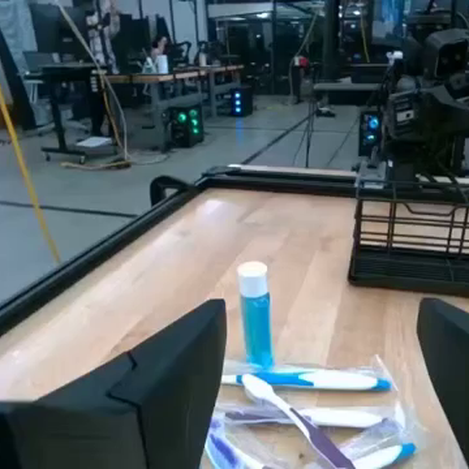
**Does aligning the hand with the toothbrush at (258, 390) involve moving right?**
No.

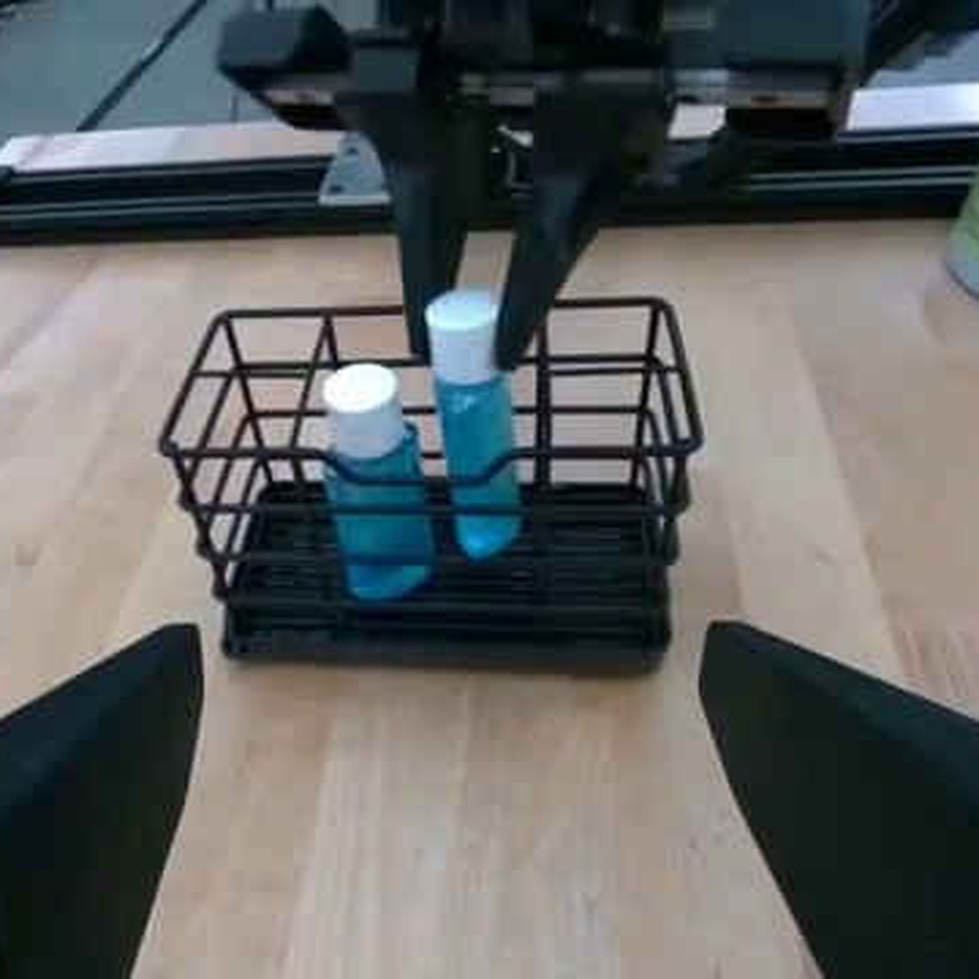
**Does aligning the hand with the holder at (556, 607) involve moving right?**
Yes.

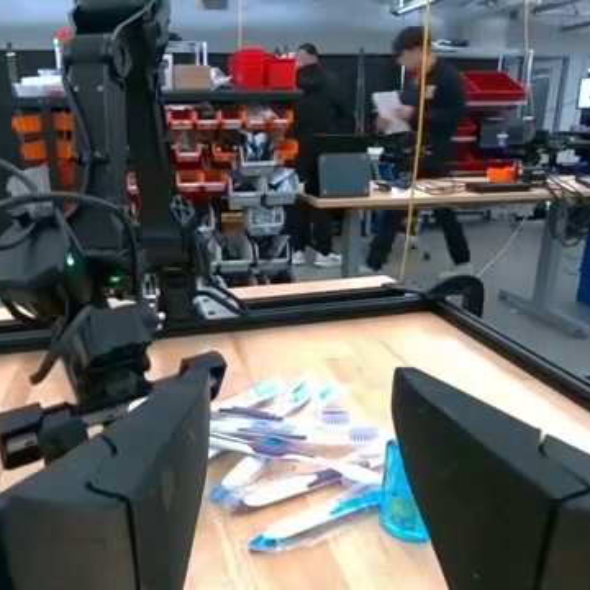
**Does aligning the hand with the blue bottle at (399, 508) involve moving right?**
Yes.

